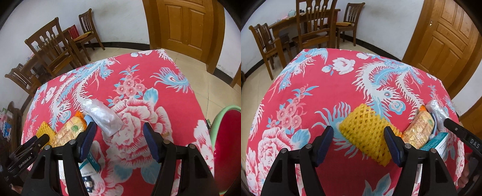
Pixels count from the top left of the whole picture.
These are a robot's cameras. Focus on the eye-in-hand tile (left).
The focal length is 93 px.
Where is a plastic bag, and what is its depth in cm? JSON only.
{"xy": [104, 116], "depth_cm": 12.8}
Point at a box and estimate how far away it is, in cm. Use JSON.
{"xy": [90, 164], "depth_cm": 9.5}
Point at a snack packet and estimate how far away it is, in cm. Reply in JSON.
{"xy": [70, 132], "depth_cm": 13.3}
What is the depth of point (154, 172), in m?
0.091
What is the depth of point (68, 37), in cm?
85.5
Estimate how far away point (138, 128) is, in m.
0.135
